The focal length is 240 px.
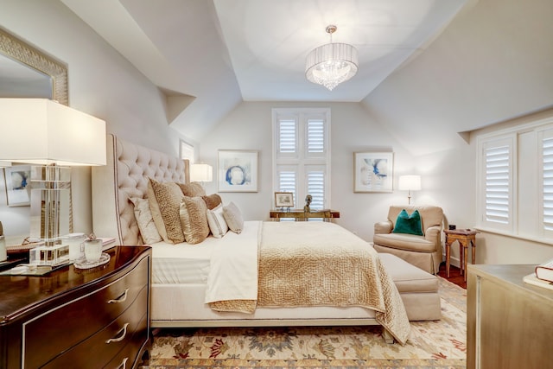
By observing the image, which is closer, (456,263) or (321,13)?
(321,13)

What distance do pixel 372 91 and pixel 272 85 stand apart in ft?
5.56

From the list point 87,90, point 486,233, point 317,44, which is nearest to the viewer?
point 87,90

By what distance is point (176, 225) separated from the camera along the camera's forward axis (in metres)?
2.00

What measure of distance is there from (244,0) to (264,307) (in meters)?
2.46

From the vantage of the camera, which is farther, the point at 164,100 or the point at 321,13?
the point at 164,100

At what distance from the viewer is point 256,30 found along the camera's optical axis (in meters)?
2.40

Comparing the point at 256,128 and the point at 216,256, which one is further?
the point at 256,128

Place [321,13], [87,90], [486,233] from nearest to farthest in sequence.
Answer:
[87,90] → [321,13] → [486,233]

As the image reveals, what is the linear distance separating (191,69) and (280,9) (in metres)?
1.12

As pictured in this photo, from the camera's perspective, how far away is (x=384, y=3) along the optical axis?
2.04m

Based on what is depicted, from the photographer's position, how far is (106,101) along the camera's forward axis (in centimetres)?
197

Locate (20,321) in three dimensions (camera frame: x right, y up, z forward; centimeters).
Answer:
(-76, -41, 72)

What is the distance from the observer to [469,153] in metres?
3.39

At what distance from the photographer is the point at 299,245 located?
1937 millimetres

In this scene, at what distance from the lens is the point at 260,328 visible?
2.04 meters

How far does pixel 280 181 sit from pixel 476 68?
10.3ft

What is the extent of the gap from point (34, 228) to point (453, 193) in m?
4.58

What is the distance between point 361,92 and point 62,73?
12.7 feet

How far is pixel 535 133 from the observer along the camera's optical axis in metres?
2.56

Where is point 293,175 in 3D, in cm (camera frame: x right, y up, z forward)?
(32, 17, 464)

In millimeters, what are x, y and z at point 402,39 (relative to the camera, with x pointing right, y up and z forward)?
(1325, 1530, 2555)

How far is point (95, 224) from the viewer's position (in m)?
1.79
